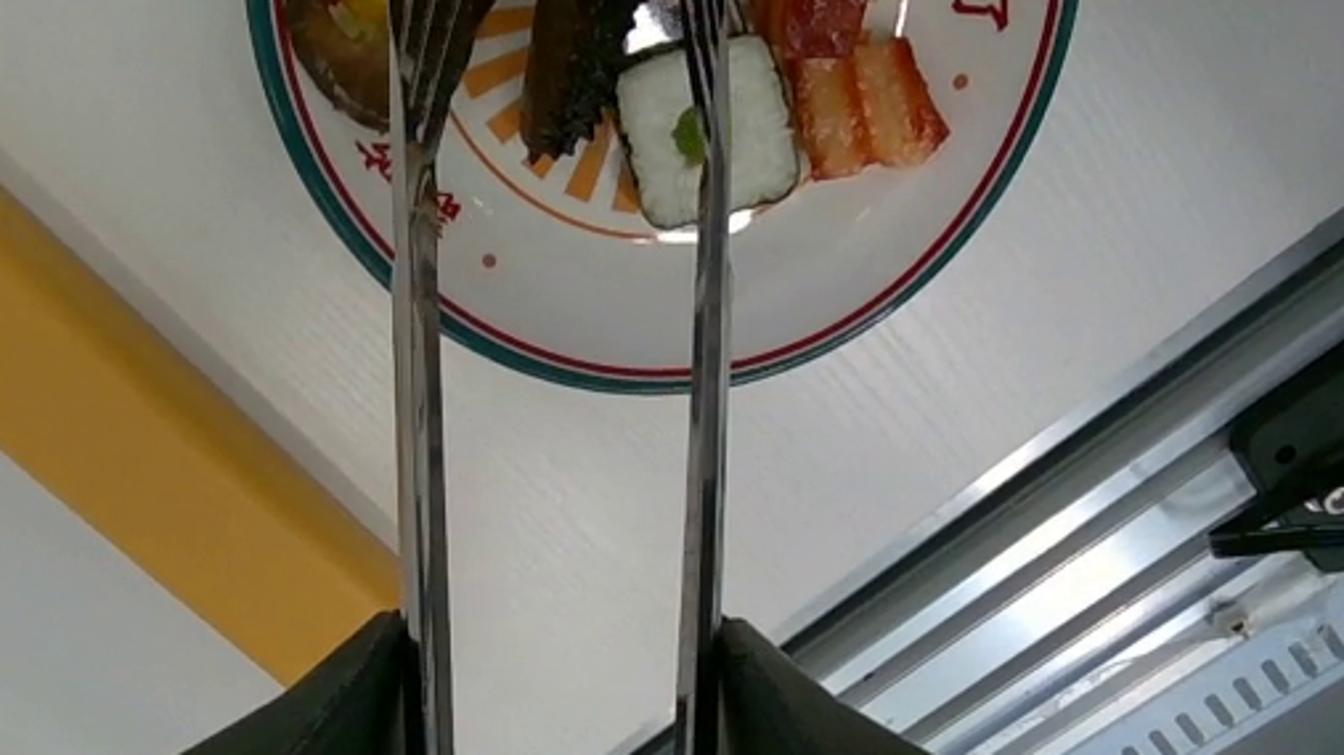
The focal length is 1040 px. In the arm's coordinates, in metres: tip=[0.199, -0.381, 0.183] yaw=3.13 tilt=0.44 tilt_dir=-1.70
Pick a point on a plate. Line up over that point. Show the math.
Plate: pixel (568, 292)
Spot straight below the gripper: (545, 346)
Gap right in the image ~ 0.007 m
Gap up in the image ~ 0.013 m
Image right, in the arm's axes = (cos(yaw), sin(yaw)) = (cos(3.13), sin(3.13)) = (-1.000, 0.012)
Image up, in the arm's axes = (-sin(yaw), cos(yaw)) = (-0.012, -1.000)
Move = gap right * image right + gap up * image up = 0.007 * (-1.000, 0.012) + 0.013 * (-0.012, -1.000) = (-0.007, -0.013) m
Target = tip + move = (0.199, -0.381) + (-0.007, -0.013) = (0.192, -0.394) m
Distance to move = sqrt((-0.007)**2 + (-0.013)**2) = 0.015 m
Lined up to begin with (within 0.02 m)? 0.015 < 0.02, so yes
